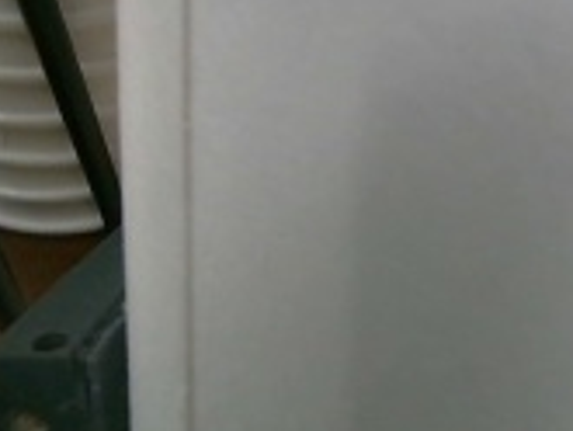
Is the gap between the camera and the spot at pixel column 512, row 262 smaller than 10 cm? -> Yes
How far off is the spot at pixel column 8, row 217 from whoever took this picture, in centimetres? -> About 20.4 cm
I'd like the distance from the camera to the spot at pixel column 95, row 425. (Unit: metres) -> About 0.072 m
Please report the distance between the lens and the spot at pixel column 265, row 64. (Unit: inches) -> About 2.2 in
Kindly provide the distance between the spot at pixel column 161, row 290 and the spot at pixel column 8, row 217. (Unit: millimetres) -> About 152 mm
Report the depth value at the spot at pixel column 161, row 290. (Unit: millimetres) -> About 64 mm
